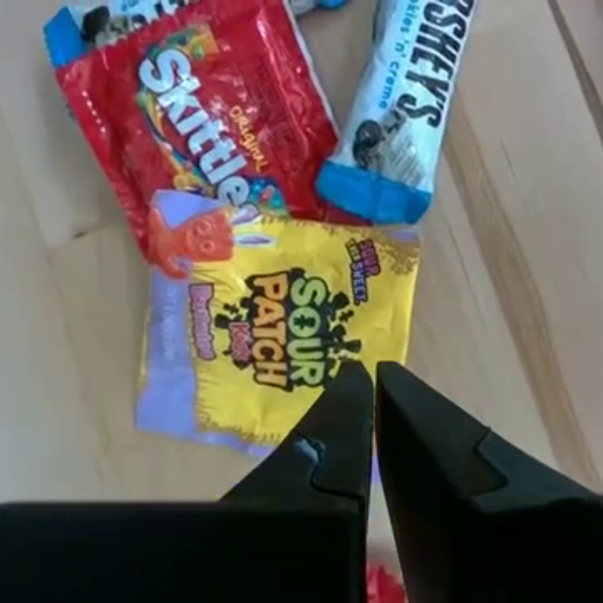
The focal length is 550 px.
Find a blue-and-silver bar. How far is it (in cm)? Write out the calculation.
Location: (404, 109)
Edges: (359, 90), (446, 119)
Span in pixels = √((446 - 359)² + (119 - 90)²) = 92 px
Physical span ≈ 2.6 cm
Distance from the camera = focal length × physical span / span in pixels = 550 × 2.6 / 92 = 15.5 cm
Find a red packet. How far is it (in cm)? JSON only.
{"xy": [191, 124], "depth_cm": 15.9}
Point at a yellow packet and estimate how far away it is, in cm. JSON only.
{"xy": [275, 327], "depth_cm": 15.8}
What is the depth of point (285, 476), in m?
0.061
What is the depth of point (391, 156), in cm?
14.9
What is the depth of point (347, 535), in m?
0.034
